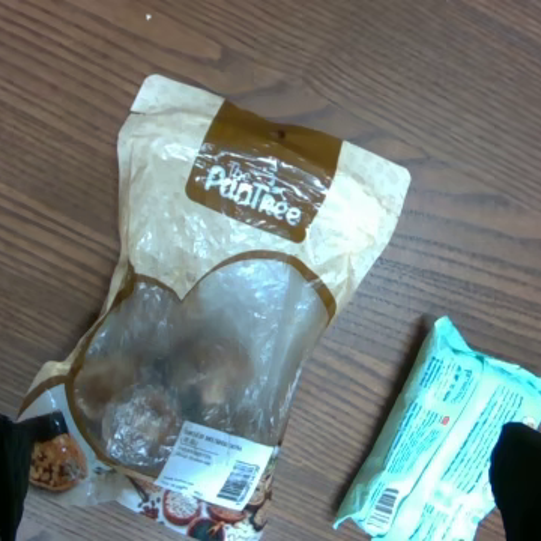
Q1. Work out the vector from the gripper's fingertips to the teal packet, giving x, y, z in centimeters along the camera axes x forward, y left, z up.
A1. (16.7, -9.0, -8.9)

